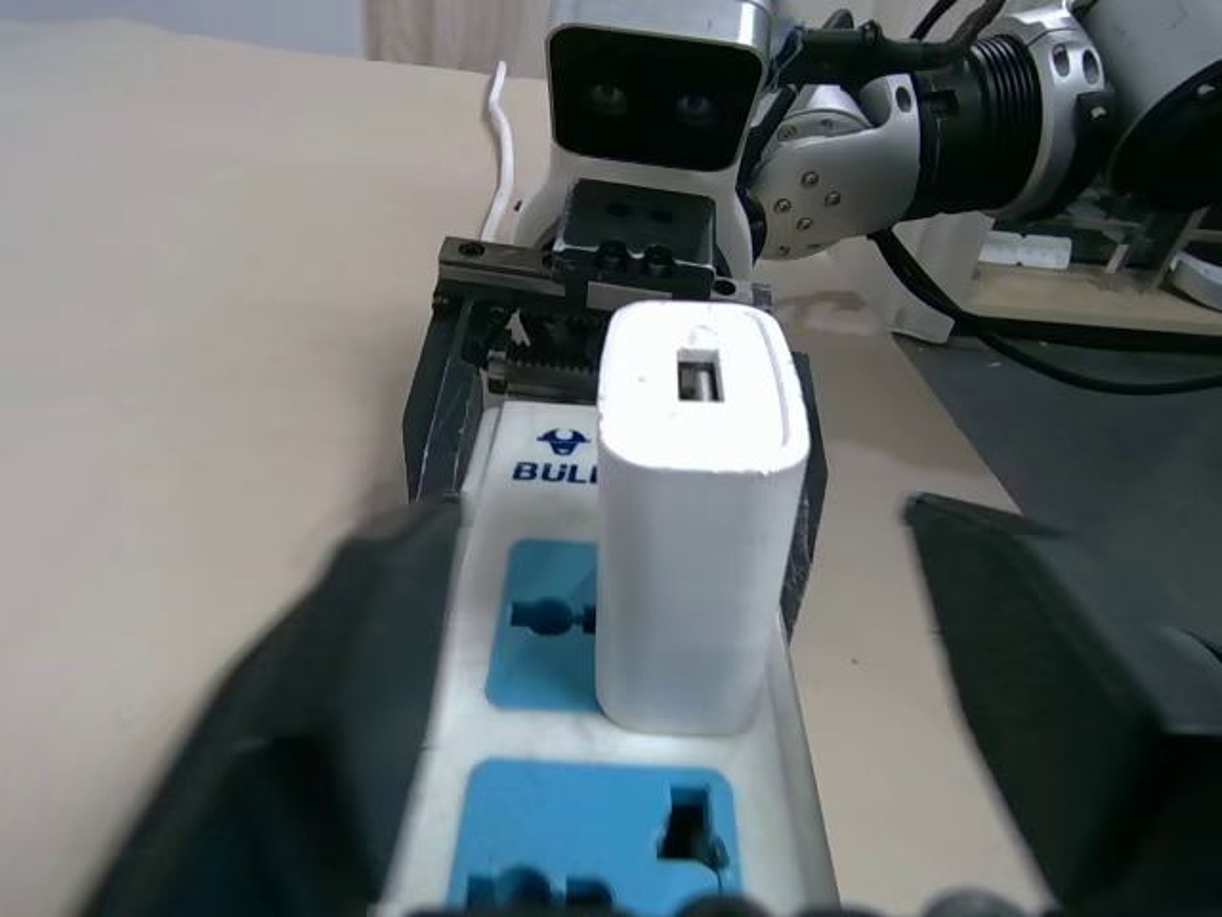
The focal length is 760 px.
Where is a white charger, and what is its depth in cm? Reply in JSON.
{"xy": [701, 409], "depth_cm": 9.2}
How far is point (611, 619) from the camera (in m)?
0.096
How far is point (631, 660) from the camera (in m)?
0.096
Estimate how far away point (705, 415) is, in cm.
9.1
